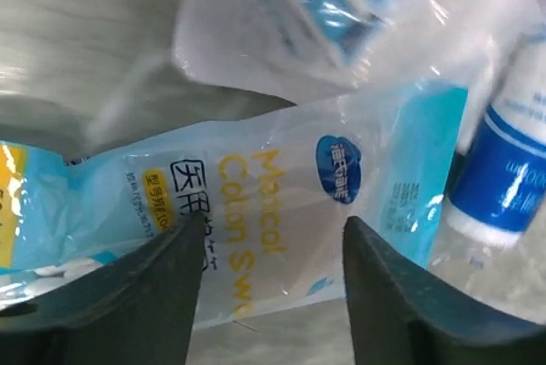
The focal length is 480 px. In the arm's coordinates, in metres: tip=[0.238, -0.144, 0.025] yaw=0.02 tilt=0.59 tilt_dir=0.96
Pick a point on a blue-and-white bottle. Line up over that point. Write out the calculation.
Blue-and-white bottle: at (536, 133)
Going straight down, the gripper lands at: (271, 223)
Offset right in the image: about 0.085 m
Offset up in the image: about 0.025 m
Image right, in the arm's axes = (cos(yaw), sin(yaw)) = (cos(0.02), sin(0.02)) = (1.000, 0.020)
Image up, in the arm's axes = (-sin(yaw), cos(yaw)) = (-0.020, 1.000)
Move = offset right * image right + offset up * image up = 0.085 * (1.000, 0.020) + 0.025 * (-0.020, 1.000) = (0.085, 0.027) m
New position = tip + move = (0.238, -0.144) + (0.085, 0.027) = (0.323, -0.117) m
Length of the move = sqrt(0.085^2 + 0.027^2) = 0.089 m
Already lined up (within 0.02 m)? 0.089 >= 0.02, so no
